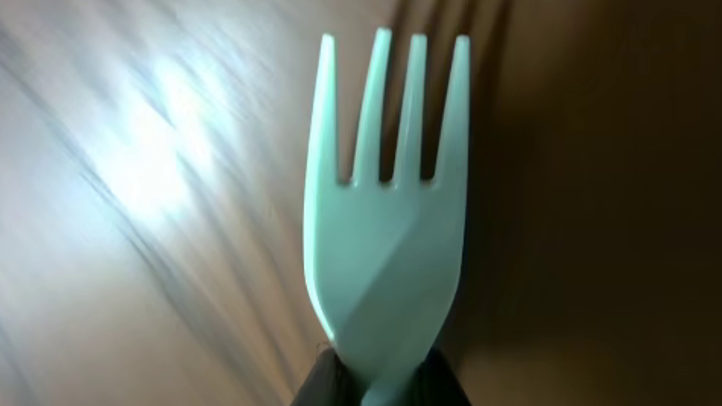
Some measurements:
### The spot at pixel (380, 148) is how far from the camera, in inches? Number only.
3.1

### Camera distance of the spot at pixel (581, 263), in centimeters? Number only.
9.3

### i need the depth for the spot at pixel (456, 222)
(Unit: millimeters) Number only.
81

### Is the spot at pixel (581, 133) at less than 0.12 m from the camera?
Yes

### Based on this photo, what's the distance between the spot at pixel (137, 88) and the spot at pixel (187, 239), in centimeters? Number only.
3.0

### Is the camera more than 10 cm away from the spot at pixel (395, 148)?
No

